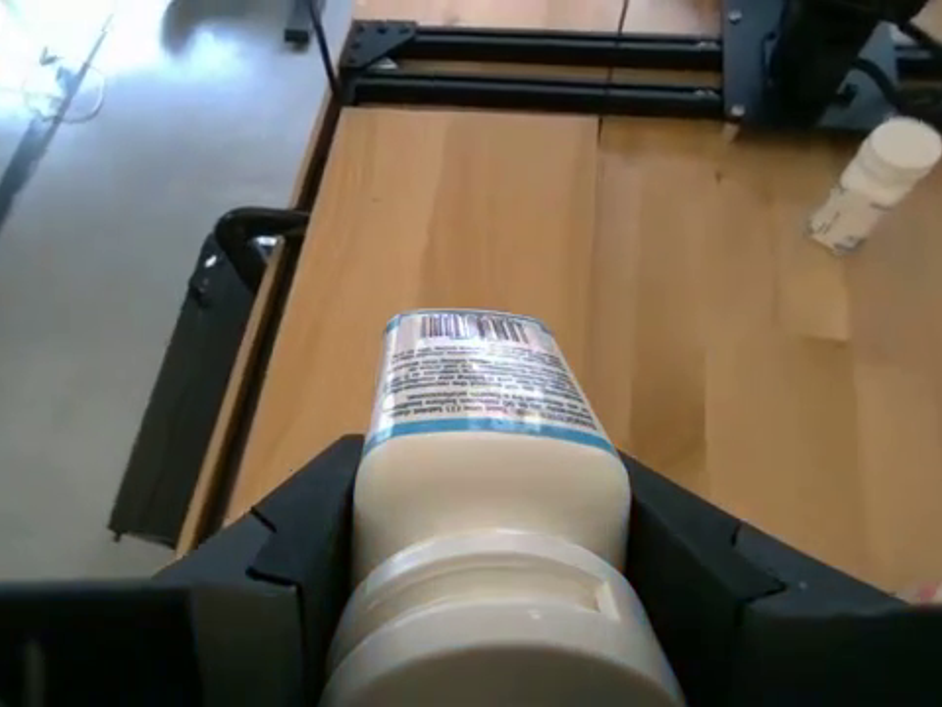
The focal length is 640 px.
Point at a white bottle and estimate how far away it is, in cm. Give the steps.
Pixel: (899, 150)
Opposite edges: (852, 163), (893, 203)
Apparent size = √((893 − 852)² + (203 − 163)²) = 57 px
Physical size ≈ 3.6 cm
Depth = focal length × physical size ÷ apparent size = 640 × 3.6 ÷ 57 = 40.4 cm
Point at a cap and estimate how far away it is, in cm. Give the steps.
Pixel: (493, 619)
Opposite edges: (344, 618), (646, 618)
Apparent size = 646 − 344 = 302 px
Physical size ≈ 3.2 cm
Depth = focal length × physical size ÷ apparent size = 640 × 3.2 ÷ 302 = 6.8 cm
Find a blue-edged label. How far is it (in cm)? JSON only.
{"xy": [477, 376], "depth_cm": 10.2}
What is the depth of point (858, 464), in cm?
38.7
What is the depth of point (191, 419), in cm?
75.0
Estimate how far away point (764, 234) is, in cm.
46.2
